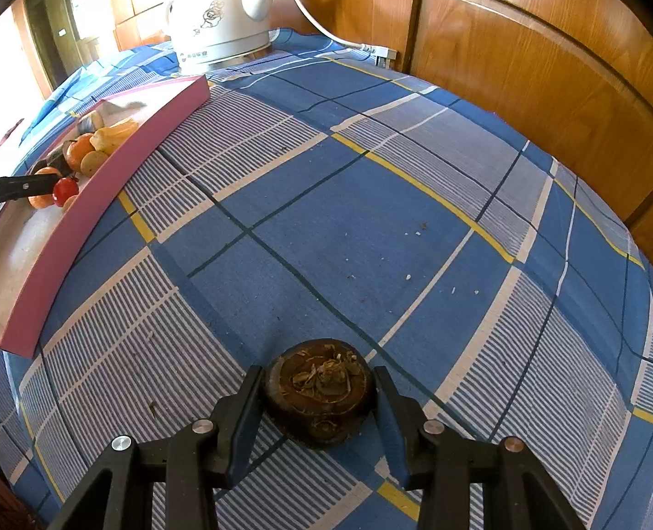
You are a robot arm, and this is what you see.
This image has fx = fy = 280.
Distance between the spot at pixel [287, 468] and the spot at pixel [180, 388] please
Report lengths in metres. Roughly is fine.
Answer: That's roughly 0.06 metres.
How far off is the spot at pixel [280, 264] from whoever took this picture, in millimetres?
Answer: Estimated at 148 millimetres.
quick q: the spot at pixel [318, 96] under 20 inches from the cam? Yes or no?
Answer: Yes.
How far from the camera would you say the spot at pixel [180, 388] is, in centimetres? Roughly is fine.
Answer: Its depth is about 11 centimetres.
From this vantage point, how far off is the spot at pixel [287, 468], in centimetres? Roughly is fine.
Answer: Roughly 9 centimetres.
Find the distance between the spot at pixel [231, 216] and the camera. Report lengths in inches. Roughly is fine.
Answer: The camera is 6 inches from the spot at pixel [231, 216].
